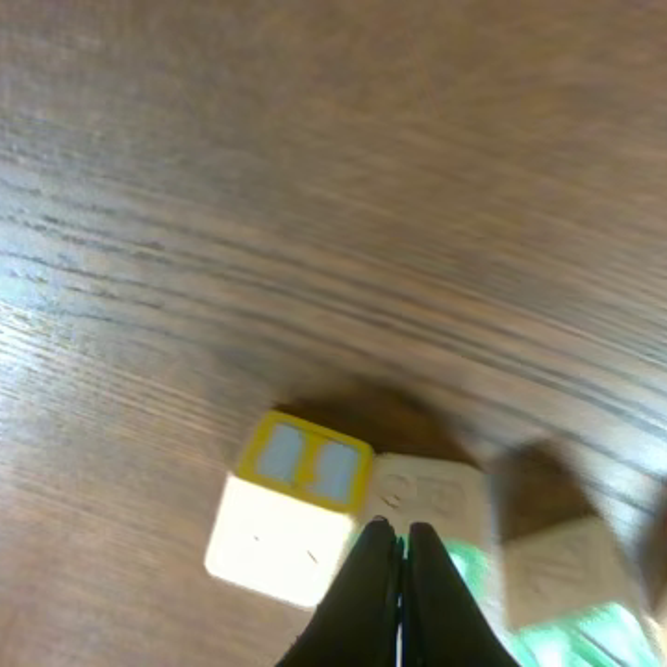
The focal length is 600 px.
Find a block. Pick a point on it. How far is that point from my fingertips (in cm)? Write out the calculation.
Where the fingertips would meet: pixel (395, 552), depth ≈ 9.5 cm
Block: pixel (293, 497), depth ≈ 13.2 cm
Forward = object depth - fingertip depth = 13.2 - 9.5 = 3.7 cm
Right of the fingertips ≈ -2.2 cm
Down from the fingertips ≈ 0.2 cm
Straight-line distance = √(forward² + right² + down²) = √(3.7² + (-2.2)² + 0.2²) = 4.3 cm
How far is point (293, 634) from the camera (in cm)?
19.1
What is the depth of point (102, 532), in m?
0.183
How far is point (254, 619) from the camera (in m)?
0.190
